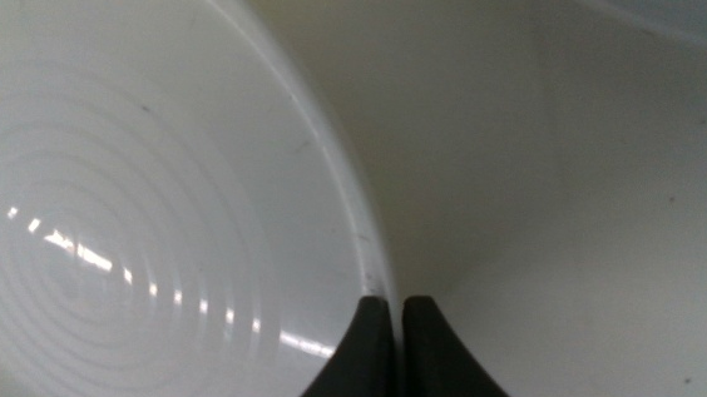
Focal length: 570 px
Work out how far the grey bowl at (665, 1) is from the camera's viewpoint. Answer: 4.1 inches
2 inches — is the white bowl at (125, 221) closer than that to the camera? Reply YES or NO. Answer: NO
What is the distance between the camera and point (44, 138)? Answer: 5.4 inches
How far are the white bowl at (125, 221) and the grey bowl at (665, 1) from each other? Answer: 4.9 inches
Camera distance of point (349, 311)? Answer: 5.0 inches
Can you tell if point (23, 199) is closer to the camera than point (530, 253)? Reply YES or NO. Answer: NO
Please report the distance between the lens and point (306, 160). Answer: 4.7 inches
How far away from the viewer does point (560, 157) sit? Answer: 4.5 inches
